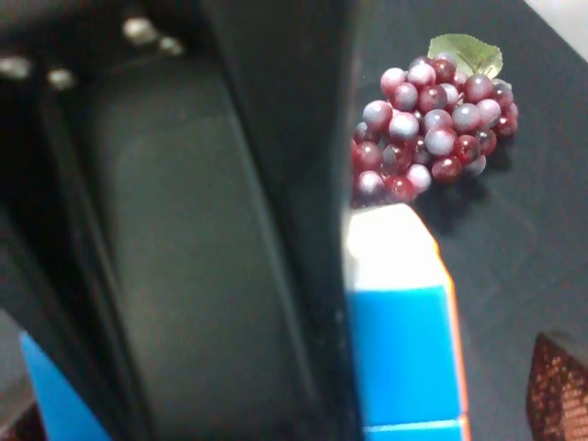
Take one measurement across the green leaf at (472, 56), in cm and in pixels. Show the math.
Physical size ≈ 5.1 cm
Opposite edges: (431, 39), (500, 68)
Size in pixels = sqrt((500 - 431)^2 + (68 - 39)^2) = 75 px
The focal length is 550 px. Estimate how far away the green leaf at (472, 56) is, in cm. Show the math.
Distance from the camera = focal length * physical size / size in pixels = 550 * 5.1 / 75 = 37.4 cm
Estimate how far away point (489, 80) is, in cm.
35.8
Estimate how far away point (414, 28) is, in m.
0.437
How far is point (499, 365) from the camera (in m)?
0.337
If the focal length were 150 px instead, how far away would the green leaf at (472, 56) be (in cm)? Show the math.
Distance from the camera = focal length * physical size / size in pixels = 150 * 5.1 / 75 = 10.2 cm
